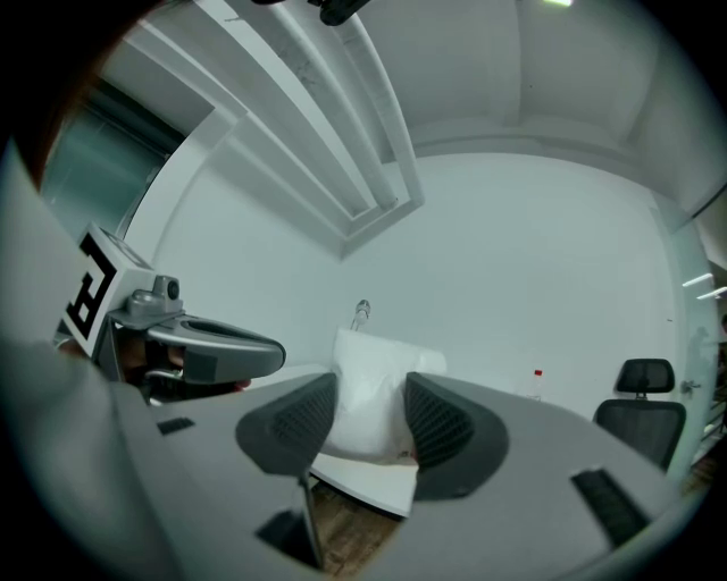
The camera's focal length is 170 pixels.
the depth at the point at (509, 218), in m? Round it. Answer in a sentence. Measured from the camera, the point at (509, 218) is 0.74 m away.
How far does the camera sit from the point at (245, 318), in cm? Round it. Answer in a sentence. From the lens, the point at (245, 318) is about 65 cm away.
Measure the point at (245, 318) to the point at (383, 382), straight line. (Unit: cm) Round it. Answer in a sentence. The Euclidean distance from the point at (245, 318) to the point at (383, 382) measures 76 cm.
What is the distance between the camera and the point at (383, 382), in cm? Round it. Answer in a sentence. In camera coordinates, the point at (383, 382) has a depth of 11 cm.
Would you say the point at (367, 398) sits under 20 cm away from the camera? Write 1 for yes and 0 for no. 1
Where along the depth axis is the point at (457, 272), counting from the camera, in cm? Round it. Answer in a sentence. The estimated depth of the point at (457, 272) from the camera is 81 cm.
